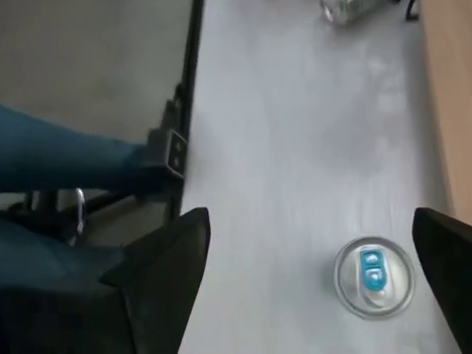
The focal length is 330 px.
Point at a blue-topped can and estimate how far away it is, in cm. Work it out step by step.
Position in the image: (373, 266)
Opposite edges: (373, 237), (373, 318)
Apparent size = 318 − 237 = 81 px
Physical size ≈ 4.9 cm
Distance from the camera = focal length × physical size / apparent size = 330 × 4.9 / 81 = 20.0 cm
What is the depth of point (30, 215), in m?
1.125
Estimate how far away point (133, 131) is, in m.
1.317
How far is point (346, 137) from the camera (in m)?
0.378
